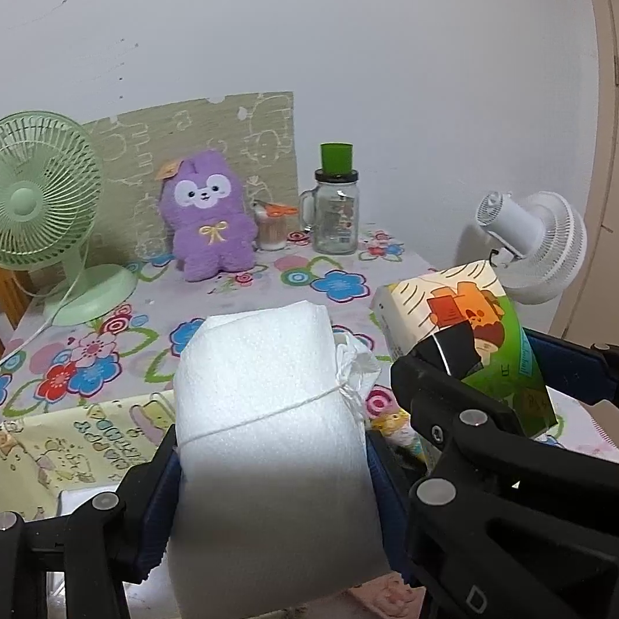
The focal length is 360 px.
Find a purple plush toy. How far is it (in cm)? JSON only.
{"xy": [202, 200], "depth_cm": 53.2}
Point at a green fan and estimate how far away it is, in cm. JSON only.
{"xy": [27, 184], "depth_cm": 32.8}
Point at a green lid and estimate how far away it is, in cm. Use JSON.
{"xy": [334, 155], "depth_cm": 51.1}
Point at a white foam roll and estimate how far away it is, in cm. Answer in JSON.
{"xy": [276, 518], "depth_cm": 8.6}
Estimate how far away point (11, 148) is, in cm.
30.1
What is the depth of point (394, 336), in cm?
12.4
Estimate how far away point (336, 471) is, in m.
0.09
